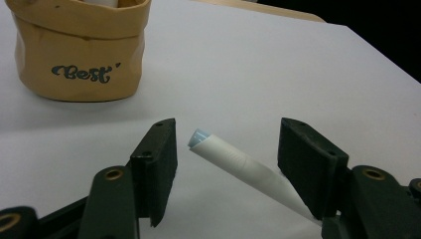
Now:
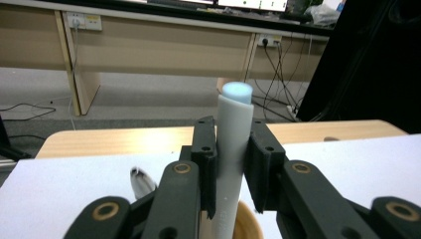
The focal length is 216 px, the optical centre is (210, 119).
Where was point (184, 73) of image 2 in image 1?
out of view
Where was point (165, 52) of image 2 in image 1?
out of view
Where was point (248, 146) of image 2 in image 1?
on the gripper
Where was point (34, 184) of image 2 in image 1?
out of view
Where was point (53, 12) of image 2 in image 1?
out of view
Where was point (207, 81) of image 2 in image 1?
out of view
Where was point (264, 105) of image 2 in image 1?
hidden
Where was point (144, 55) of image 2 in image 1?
out of view
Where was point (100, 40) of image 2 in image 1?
out of view
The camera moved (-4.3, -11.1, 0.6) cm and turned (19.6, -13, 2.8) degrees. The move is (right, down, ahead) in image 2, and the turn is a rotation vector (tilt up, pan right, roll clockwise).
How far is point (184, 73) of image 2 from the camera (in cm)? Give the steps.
Same point in image 1: out of view, so can't triangulate
Estimated depth ≈ 156.2 cm
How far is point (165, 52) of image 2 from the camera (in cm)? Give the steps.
Same point in image 1: out of view, so can't triangulate
Estimated depth ≈ 145.0 cm
